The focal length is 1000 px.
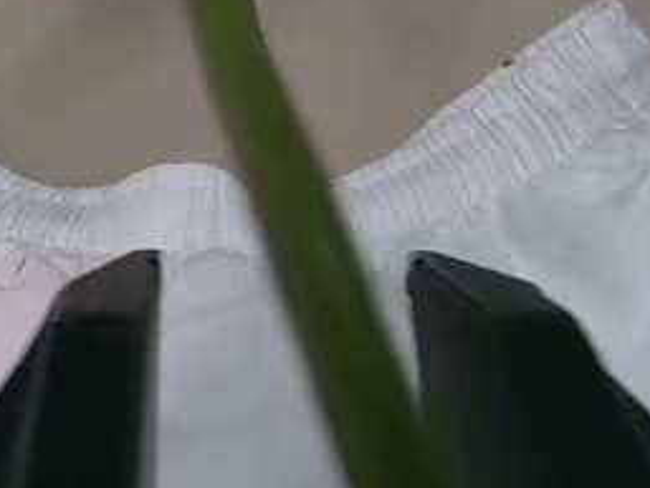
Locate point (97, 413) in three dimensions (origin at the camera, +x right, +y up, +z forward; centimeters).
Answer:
(-1.7, -1.2, 7.1)

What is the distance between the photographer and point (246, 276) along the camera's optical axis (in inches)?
9.24

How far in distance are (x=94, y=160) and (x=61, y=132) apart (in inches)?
0.61

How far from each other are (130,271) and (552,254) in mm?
160

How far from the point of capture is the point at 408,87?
288 millimetres

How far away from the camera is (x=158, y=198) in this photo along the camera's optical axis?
9.64 inches

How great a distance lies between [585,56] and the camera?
0.26 metres

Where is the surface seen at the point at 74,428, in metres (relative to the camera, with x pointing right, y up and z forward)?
(-0.018, -0.013, 0.070)

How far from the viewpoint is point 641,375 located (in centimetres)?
22.5

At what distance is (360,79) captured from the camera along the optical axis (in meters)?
0.29

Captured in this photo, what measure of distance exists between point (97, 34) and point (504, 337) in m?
0.24

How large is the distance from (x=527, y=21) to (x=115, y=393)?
0.836ft

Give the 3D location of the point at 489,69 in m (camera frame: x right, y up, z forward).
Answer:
(0.046, 0.050, 0.292)

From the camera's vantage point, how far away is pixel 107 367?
0.244 feet

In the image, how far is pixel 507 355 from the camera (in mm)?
83

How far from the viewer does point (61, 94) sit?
0.940 ft

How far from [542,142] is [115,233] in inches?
4.24
